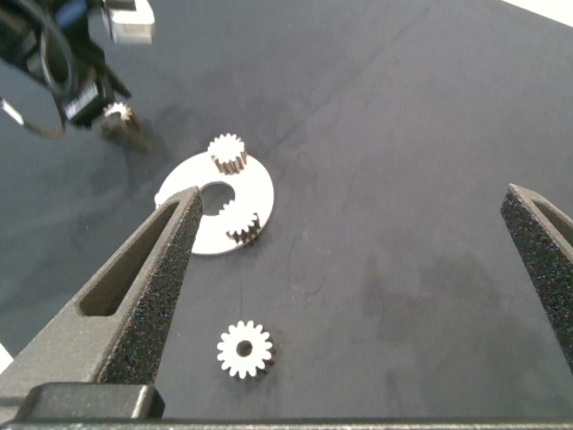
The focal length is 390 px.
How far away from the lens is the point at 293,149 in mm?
494

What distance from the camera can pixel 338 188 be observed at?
0.46 meters

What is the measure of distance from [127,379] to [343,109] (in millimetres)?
485

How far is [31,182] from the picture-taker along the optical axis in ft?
1.71

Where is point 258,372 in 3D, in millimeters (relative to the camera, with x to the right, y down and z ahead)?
(-26, 150, 373)

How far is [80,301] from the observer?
83 millimetres

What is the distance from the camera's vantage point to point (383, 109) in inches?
20.03

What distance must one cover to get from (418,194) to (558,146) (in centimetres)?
19.0

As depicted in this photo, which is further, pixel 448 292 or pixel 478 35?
pixel 478 35

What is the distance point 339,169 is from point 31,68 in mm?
339

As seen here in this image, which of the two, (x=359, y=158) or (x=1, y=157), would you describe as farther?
(x=1, y=157)

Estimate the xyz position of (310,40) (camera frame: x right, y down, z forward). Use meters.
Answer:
(0.038, -0.268, 0.591)

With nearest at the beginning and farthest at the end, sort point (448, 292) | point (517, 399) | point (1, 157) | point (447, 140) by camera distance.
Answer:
point (517, 399) < point (448, 292) < point (447, 140) < point (1, 157)

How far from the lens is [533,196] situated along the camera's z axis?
0.359ft

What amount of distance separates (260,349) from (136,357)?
288 mm

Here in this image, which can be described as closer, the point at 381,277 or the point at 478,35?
the point at 381,277

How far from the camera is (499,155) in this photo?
0.45m

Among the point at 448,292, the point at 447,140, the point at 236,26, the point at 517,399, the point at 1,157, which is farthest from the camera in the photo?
the point at 236,26

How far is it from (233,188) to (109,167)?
17.0 cm

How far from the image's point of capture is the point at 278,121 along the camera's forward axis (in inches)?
20.45

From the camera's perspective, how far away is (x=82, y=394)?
2.53 inches

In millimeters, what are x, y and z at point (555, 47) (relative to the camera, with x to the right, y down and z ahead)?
(389, -243, 527)

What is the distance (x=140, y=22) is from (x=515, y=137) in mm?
448
